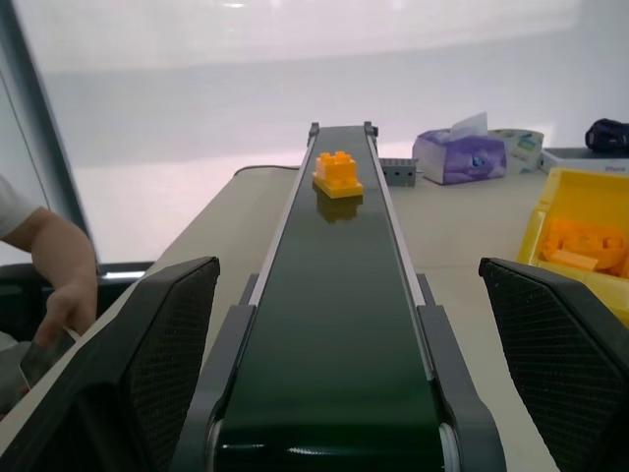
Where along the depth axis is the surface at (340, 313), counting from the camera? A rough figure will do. 0.19 m or so.
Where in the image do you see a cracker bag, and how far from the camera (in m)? I don't see a cracker bag.
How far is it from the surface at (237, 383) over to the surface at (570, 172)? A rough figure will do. Best guess: 0.39 m.
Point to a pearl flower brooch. I'd need a view that shows the pearl flower brooch, and this one doesn't.
